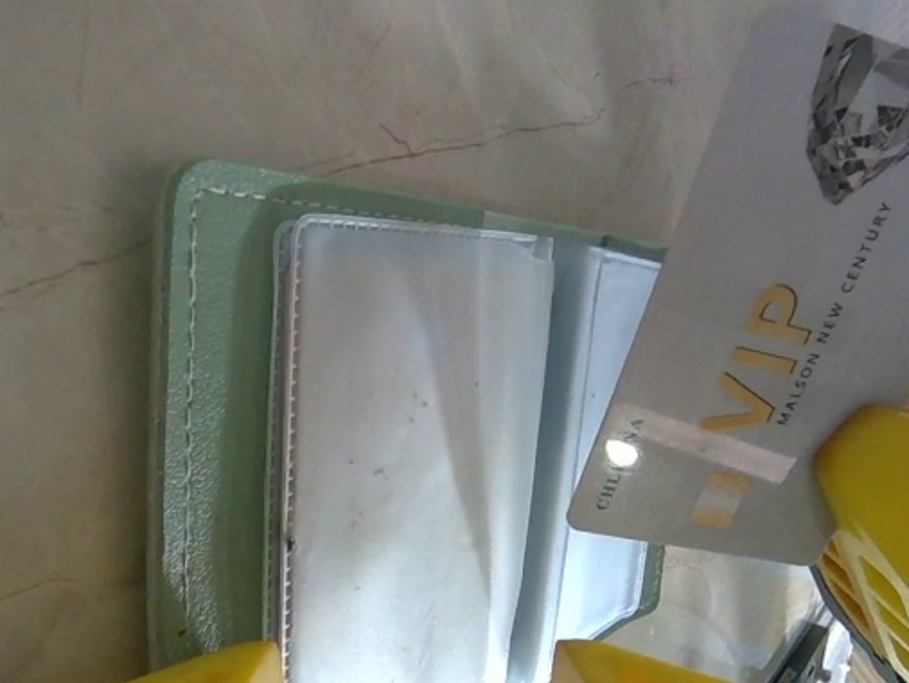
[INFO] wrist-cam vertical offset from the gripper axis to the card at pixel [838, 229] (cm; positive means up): 5
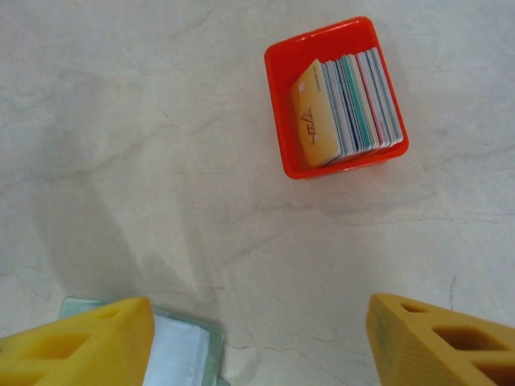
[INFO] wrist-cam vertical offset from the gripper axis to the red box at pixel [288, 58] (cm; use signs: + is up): 6
